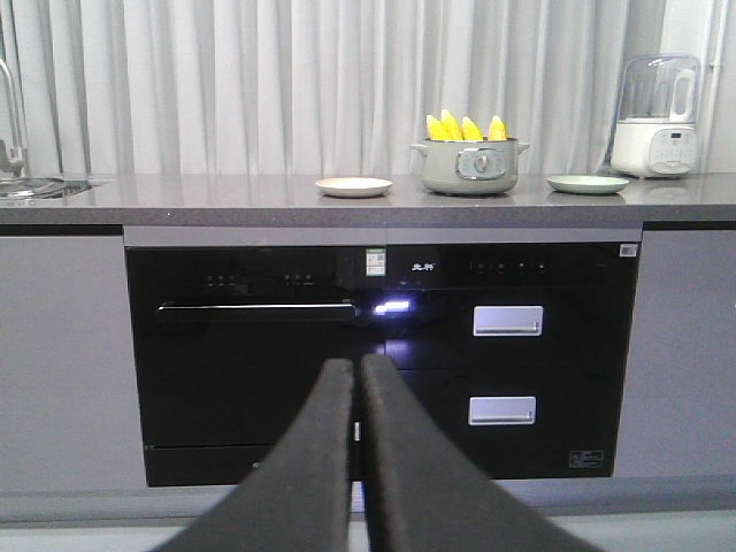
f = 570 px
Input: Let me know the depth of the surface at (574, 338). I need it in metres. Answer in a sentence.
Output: The camera is separated from the surface at (574, 338) by 1.378 m.
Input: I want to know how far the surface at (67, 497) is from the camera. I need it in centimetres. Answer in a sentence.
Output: The surface at (67, 497) has a depth from the camera of 142.0 cm.
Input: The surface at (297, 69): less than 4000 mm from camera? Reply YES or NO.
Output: YES
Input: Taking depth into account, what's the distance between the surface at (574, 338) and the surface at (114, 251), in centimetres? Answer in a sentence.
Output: The surface at (574, 338) and the surface at (114, 251) sit about 108.5 cm from each other.
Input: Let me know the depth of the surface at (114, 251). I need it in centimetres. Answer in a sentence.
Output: The camera sees the surface at (114, 251) at a depth of 126.7 cm.
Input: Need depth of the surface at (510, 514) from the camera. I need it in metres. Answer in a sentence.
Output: From where the picture was taken, the surface at (510, 514) is about 0.065 m away.
